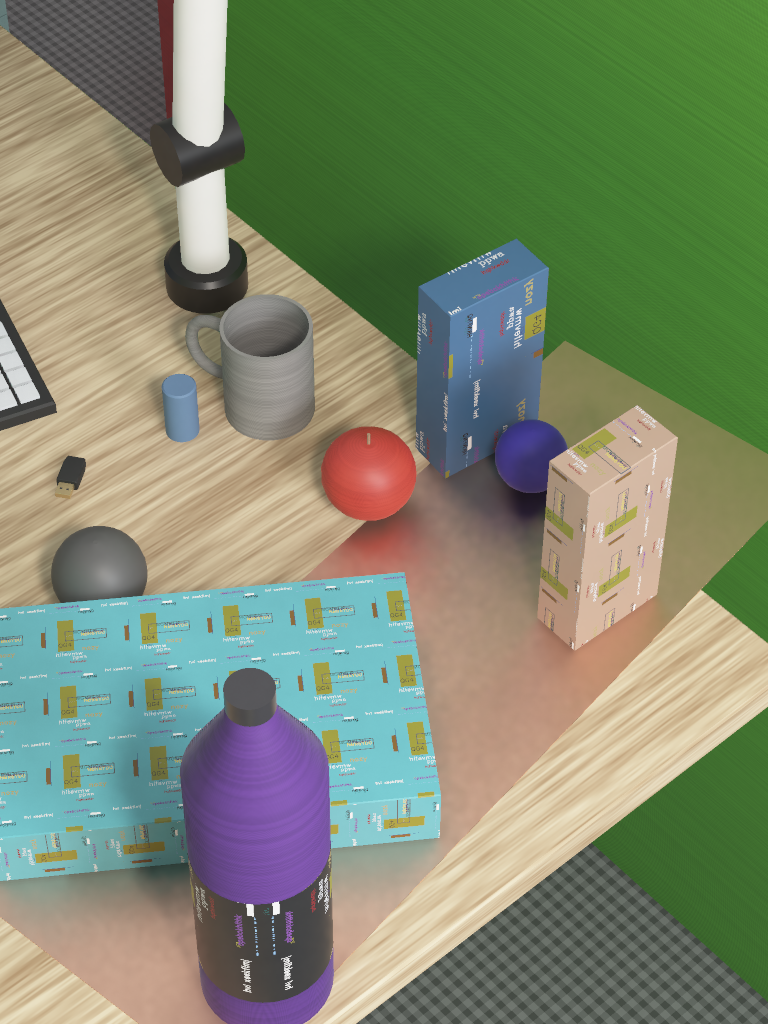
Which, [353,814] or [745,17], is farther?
[745,17]

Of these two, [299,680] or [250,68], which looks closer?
[299,680]

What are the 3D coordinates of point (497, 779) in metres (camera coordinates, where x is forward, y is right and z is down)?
(1.755, 0.080, 0.188)

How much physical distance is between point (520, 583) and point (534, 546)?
0.126ft

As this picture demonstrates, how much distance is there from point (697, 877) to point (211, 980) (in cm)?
115.8

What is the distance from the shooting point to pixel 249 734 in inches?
56.03

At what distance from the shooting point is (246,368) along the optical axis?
1914mm

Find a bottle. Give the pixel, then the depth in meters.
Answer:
(259, 858), 1.468 meters

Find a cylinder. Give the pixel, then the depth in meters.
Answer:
[180,407], 1.937 meters

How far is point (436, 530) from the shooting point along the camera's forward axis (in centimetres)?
190.7

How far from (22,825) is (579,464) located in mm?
449

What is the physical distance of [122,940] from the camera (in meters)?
1.667

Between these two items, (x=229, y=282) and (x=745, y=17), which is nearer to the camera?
(x=745, y=17)

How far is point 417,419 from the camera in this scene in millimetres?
1936

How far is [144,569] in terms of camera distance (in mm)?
1825

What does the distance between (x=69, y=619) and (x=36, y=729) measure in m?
0.098

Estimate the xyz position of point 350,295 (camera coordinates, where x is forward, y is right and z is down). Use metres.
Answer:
(2.607, -0.035, -0.226)

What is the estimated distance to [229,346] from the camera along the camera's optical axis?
1.911 metres

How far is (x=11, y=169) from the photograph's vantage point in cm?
218.3
